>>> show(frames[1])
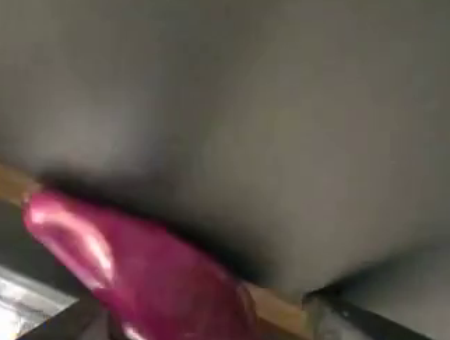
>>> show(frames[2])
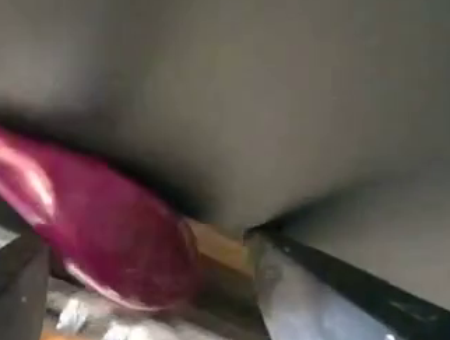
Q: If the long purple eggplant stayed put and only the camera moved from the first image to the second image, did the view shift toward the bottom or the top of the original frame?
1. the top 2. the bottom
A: 2.
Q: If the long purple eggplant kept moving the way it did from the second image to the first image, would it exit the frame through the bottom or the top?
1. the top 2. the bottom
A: 2.
